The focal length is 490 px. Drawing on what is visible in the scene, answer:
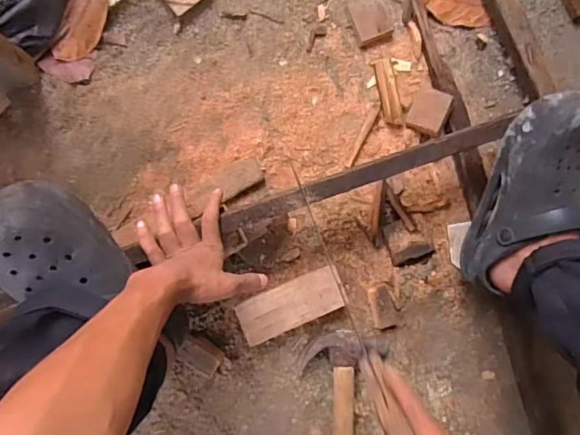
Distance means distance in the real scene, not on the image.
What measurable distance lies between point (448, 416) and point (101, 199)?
587 millimetres

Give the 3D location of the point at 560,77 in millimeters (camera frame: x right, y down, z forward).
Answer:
(408, -212, 740)

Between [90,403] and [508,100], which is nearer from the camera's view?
[90,403]

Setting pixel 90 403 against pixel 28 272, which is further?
pixel 28 272

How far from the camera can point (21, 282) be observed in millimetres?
489

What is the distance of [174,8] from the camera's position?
2.252ft

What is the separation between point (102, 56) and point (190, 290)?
0.403m

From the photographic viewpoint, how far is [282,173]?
0.693 meters

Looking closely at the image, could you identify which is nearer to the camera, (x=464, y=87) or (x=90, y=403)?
(x=90, y=403)

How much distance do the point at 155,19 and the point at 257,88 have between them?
0.180 metres

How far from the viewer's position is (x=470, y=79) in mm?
719

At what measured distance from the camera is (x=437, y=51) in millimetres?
700

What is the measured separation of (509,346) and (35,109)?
75.2cm

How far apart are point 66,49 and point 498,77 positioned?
0.620 m

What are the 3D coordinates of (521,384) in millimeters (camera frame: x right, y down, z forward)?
(339, 245, 718)

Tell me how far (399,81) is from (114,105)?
16.04 inches

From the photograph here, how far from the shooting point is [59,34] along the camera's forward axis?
673 mm

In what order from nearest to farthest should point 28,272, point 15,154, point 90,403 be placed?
point 90,403 → point 28,272 → point 15,154

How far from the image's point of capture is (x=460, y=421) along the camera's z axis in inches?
28.21

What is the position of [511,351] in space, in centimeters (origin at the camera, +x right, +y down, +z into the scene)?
(32.4, 19.5, 71.6)

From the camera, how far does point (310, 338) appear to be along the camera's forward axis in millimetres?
699

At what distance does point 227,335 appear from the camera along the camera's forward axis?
0.692 meters

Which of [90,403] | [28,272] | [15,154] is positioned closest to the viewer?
[90,403]
